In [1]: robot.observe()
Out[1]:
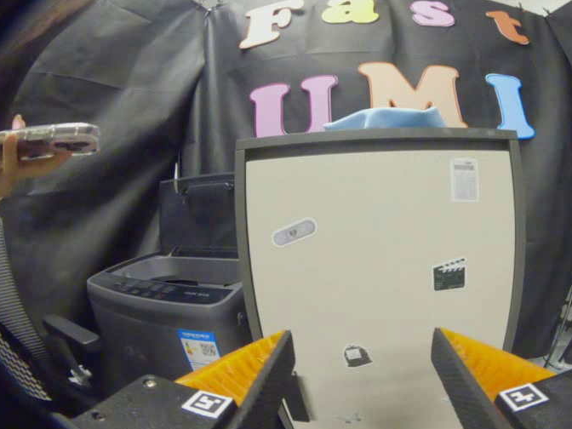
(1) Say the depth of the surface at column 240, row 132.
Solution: 91.2 cm
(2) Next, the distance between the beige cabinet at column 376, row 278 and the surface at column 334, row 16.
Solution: 107.3 cm
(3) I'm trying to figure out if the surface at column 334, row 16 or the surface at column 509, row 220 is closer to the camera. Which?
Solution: the surface at column 509, row 220
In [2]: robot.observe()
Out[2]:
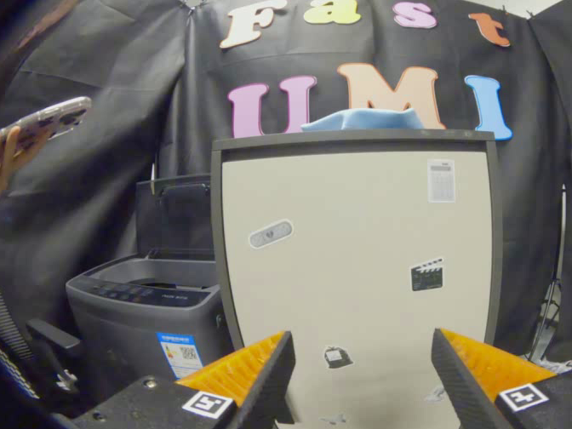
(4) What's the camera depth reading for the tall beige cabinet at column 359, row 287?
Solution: 27.6 cm
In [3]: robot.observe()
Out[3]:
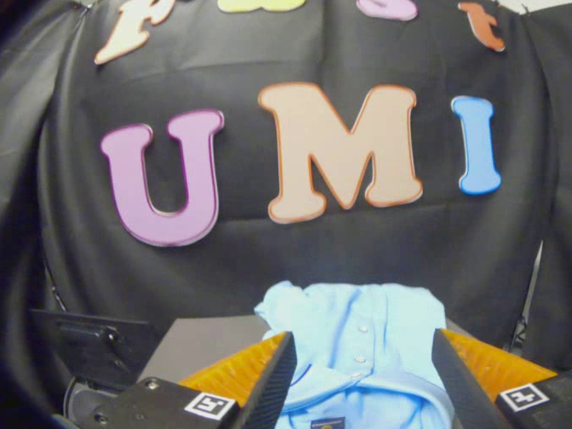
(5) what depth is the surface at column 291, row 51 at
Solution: 49.7 cm
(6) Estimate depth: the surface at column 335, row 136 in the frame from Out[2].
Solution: 28.4 cm
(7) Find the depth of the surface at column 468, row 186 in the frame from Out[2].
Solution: 26.2 cm
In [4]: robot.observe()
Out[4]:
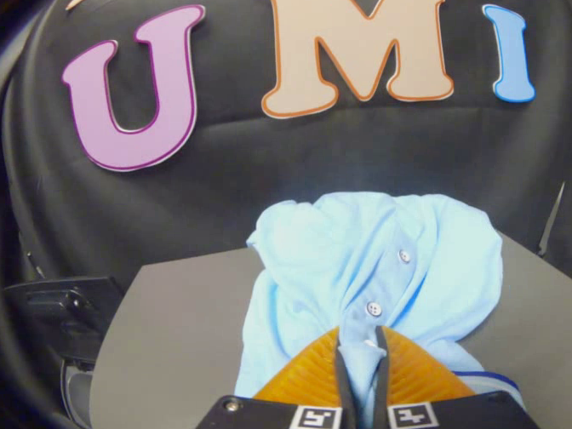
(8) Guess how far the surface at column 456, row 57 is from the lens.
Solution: 35.5 cm
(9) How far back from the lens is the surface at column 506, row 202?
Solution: 52.2 cm
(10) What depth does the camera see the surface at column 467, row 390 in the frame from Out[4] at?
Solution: 6.0 cm
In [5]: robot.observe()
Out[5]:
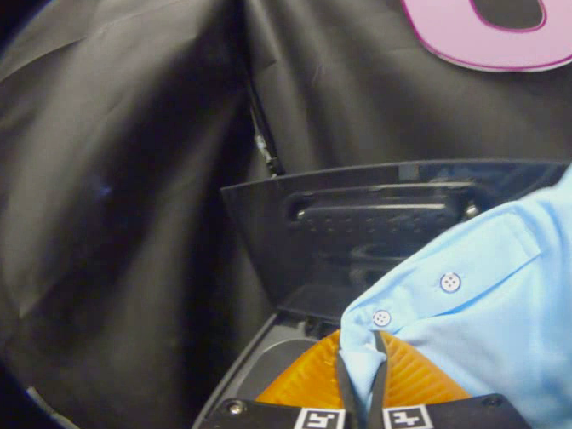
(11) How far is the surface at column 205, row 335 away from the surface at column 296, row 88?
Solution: 46.2 cm
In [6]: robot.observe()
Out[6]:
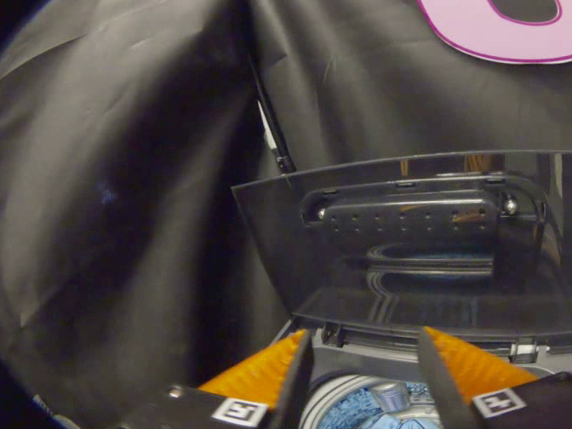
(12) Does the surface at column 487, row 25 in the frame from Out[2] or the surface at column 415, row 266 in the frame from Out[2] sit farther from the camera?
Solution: the surface at column 487, row 25 in the frame from Out[2]
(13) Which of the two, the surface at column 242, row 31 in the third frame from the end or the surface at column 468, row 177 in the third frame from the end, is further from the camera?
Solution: the surface at column 468, row 177 in the third frame from the end
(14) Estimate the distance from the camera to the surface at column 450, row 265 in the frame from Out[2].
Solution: 26.0 cm
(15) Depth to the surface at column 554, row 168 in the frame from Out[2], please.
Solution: 67.2 cm
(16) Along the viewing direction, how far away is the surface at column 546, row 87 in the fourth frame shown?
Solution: 37.0 cm
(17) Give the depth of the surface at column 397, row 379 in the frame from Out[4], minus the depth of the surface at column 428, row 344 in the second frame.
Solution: -17.8 cm
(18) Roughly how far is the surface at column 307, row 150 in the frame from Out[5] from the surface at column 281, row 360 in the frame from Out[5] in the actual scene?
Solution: 35.8 cm
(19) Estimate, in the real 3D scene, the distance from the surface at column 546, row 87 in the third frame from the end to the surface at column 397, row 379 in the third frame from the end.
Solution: 75.2 cm
